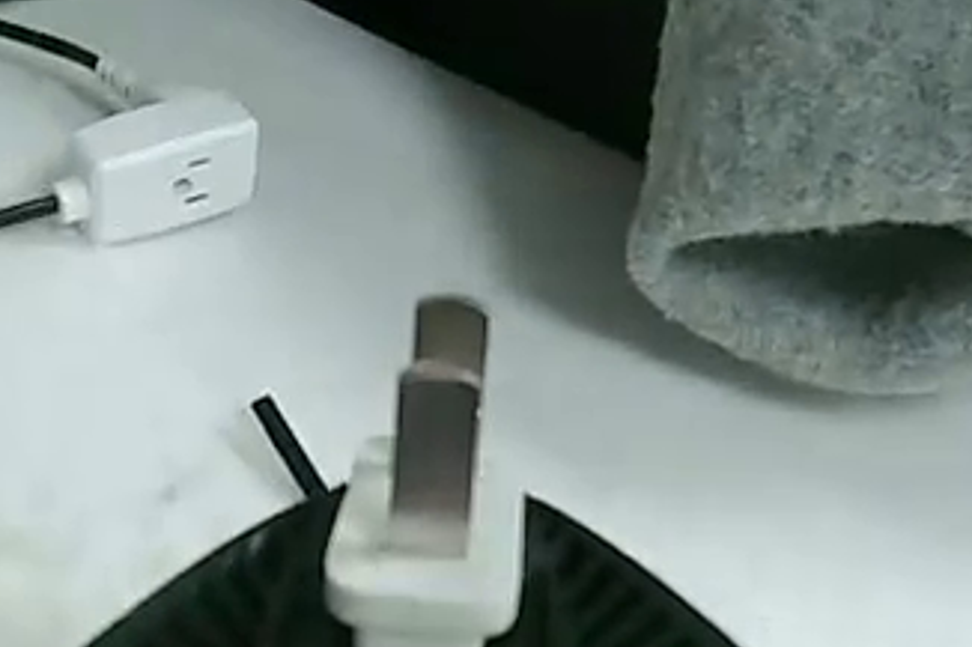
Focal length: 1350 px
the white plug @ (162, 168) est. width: 3 centimeters
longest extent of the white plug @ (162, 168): 6 centimeters
